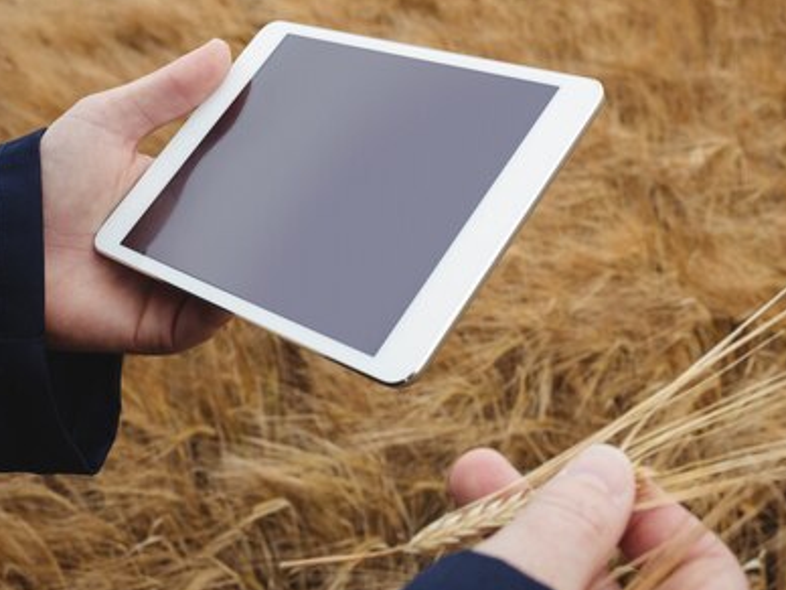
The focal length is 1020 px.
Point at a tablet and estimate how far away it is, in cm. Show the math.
Location: (351, 189)
Edge pixels: (104, 254), (594, 112)
Apparent span = sqrt((594 - 104)^2 + (254 - 112)^2) = 510 px
True span ≈ 19.5 cm
Depth = focal length * true span / apparent span = 1020 * 19.5 / 510 = 39.0 cm
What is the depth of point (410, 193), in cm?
37.8
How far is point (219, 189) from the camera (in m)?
0.415
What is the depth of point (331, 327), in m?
0.360
